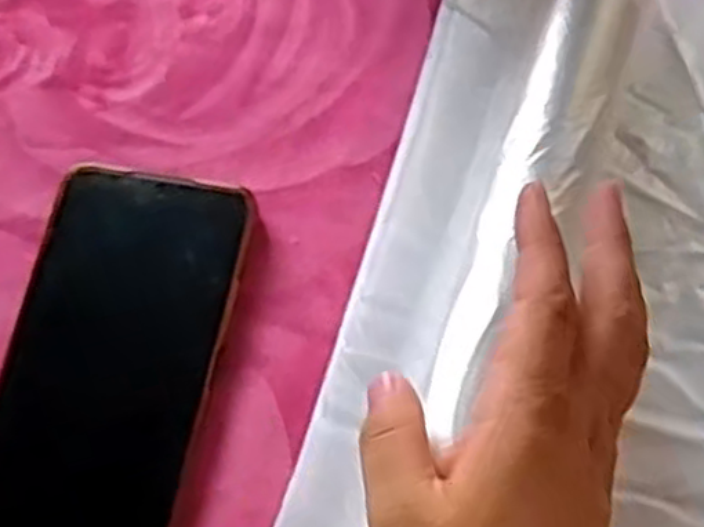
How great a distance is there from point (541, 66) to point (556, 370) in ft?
0.454

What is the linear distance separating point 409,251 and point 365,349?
0.135 feet

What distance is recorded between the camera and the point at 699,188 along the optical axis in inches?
14.60

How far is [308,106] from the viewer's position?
0.410m

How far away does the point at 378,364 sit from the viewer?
1.164 feet

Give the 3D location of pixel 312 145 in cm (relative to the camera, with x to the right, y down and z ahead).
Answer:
(-1.5, -4.5, 40.2)

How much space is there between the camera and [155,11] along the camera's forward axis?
43.3 cm

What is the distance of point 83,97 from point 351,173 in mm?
114

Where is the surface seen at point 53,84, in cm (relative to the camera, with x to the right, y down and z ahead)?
(-12.0, -7.0, 42.5)

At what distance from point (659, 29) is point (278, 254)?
0.175m

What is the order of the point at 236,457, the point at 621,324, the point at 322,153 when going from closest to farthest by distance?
the point at 621,324 < the point at 236,457 < the point at 322,153

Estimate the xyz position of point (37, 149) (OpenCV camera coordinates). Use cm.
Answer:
(-12.3, -4.3, 41.2)

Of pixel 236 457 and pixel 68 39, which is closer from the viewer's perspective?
pixel 236 457

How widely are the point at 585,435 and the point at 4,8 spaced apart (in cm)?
30.9

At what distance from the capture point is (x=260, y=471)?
0.350m

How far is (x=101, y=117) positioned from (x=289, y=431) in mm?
153

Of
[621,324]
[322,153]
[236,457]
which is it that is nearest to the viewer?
[621,324]

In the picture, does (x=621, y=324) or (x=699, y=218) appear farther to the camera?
(x=699, y=218)

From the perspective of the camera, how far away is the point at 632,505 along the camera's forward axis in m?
0.330

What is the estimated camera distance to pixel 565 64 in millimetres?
358

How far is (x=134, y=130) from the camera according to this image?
1.347 ft

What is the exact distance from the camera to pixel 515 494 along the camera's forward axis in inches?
10.06

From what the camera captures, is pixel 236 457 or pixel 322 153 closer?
pixel 236 457
